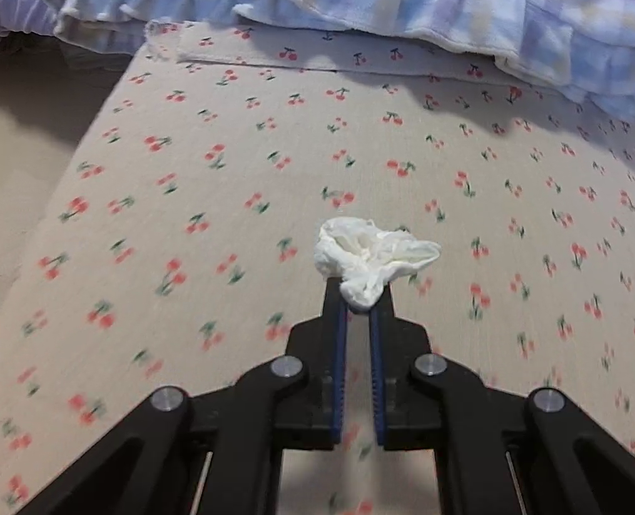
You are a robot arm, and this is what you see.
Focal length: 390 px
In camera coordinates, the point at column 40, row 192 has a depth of 21 inches.
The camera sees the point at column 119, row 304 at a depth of 6 inches.
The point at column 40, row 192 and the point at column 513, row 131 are 28 inches apart.
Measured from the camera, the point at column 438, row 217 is 8 inches away.
